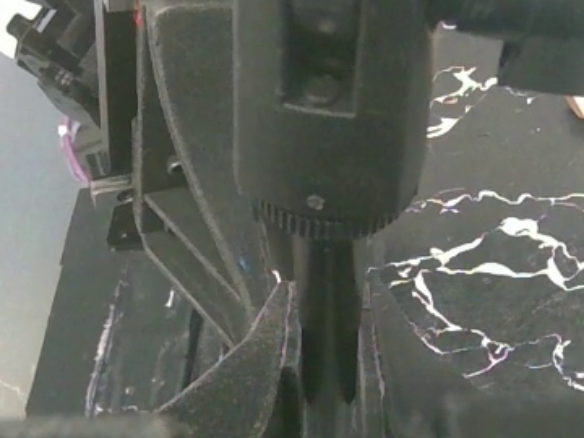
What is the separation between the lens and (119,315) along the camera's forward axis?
494 mm

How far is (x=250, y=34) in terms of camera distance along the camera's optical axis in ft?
0.26

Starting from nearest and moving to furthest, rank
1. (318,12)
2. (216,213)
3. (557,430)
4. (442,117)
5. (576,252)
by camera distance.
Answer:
(557,430)
(318,12)
(216,213)
(576,252)
(442,117)

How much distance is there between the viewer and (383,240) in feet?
1.40

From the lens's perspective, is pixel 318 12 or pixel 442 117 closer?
pixel 318 12

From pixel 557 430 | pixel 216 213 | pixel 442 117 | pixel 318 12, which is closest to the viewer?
pixel 557 430

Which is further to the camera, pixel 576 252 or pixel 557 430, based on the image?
pixel 576 252

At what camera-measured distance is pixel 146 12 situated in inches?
6.42

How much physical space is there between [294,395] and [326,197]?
2.5cm

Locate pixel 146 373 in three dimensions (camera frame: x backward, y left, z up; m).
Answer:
(-0.465, 0.093, -0.100)

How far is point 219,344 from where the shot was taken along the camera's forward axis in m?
0.45

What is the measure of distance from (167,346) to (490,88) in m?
0.27

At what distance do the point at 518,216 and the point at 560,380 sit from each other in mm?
96

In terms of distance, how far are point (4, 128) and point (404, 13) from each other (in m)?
0.63

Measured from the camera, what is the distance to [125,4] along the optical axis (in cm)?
17.4

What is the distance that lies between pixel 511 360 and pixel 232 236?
0.23m

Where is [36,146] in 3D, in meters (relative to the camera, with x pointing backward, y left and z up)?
(-0.612, 0.215, 0.062)

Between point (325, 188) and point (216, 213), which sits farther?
point (216, 213)

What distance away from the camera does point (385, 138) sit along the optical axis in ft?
0.27

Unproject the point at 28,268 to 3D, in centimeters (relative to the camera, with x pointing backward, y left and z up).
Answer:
(-55.3, 20.0, -3.7)

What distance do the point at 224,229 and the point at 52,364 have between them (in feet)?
1.19

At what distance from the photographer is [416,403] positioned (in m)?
0.08

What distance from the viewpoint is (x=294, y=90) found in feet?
0.27
